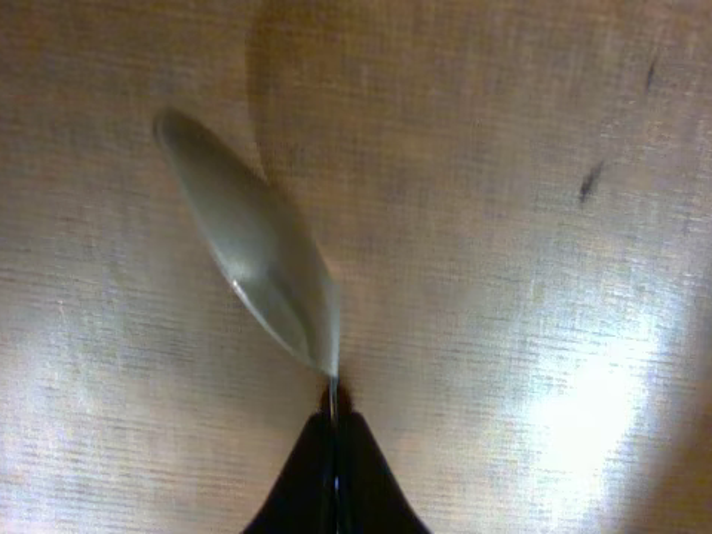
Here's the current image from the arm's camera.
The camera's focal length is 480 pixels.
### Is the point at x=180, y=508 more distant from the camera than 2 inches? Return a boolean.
true

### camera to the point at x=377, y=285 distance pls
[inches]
3.3

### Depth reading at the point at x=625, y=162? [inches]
2.9

